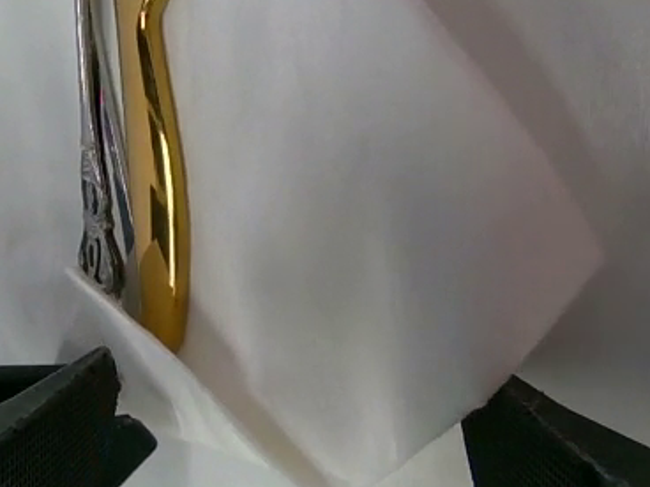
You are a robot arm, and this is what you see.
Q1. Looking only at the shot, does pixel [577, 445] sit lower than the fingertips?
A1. Yes

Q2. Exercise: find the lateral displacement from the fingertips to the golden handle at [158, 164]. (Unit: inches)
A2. Left 1.4 in

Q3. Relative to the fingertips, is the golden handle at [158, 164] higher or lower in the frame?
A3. Higher

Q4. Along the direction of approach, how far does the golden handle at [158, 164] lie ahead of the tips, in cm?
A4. 6.4 cm

